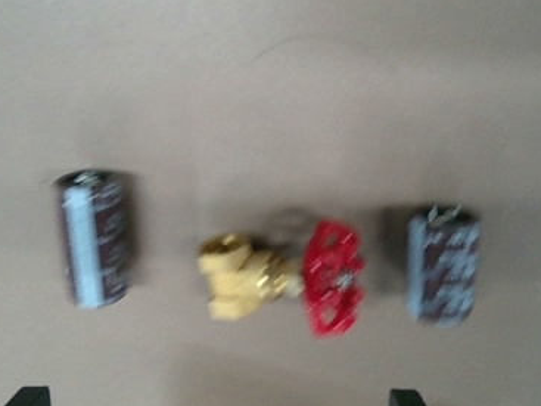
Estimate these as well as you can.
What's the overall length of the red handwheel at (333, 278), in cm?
4.8 cm
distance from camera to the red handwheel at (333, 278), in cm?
23.9 cm
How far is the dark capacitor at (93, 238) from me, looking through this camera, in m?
0.262 m
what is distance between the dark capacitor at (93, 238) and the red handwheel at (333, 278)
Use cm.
11.0 cm
